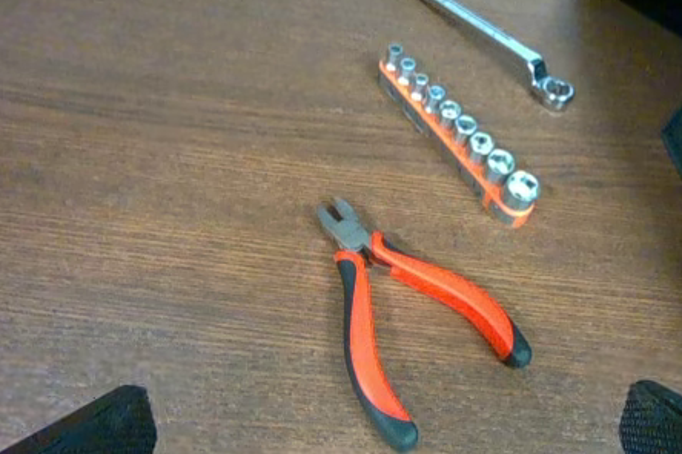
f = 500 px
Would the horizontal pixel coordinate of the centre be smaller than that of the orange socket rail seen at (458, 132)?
Yes
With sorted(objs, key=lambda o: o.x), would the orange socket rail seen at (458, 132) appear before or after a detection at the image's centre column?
After
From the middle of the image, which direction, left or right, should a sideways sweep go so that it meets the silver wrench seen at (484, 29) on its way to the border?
Right
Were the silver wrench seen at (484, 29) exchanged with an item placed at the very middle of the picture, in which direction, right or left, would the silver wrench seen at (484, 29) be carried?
Left
